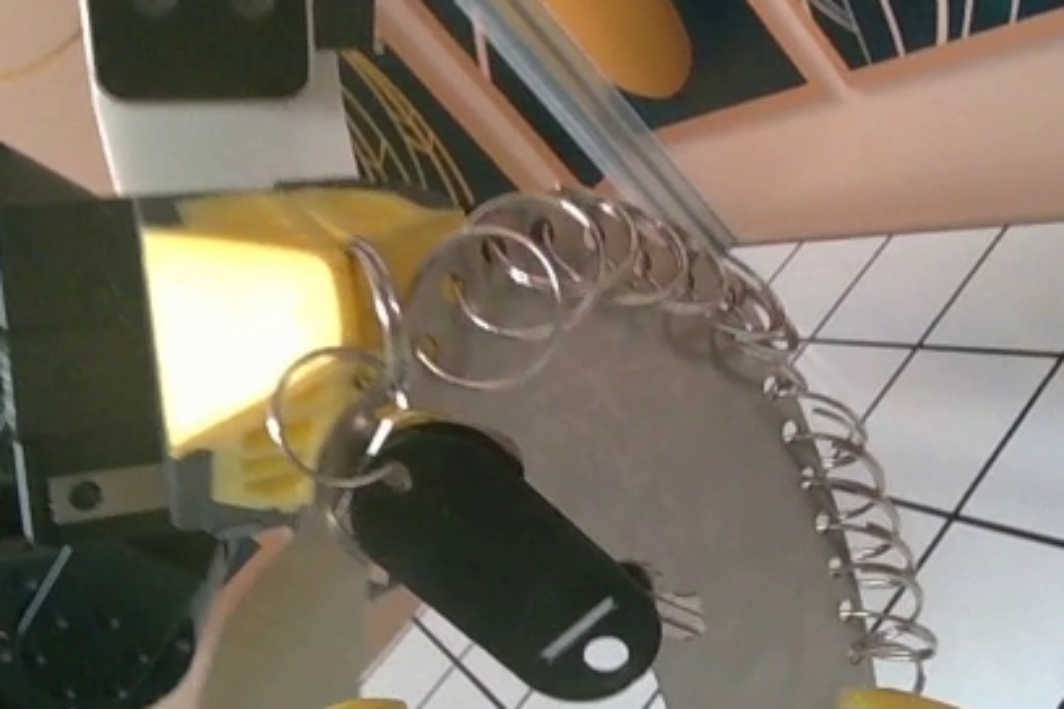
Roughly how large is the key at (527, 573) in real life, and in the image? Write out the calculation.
Real size ≈ 4.6 cm
Endpoints: (376, 453), (648, 669)
Size in pixels = √((648 - 376)² + (669 - 453)²) = 347 px
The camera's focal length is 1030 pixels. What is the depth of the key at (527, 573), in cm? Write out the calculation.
Distance from the camera = focal length · real size / size in pixels = 1030 · 4.6 / 347 = 13.7 cm
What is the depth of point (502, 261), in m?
0.150
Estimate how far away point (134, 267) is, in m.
0.198
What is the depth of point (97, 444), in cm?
19.9
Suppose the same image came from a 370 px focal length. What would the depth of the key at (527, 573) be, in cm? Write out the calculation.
Distance from the camera = focal length · real size / size in pixels = 370 · 4.6 / 347 = 4.9 cm
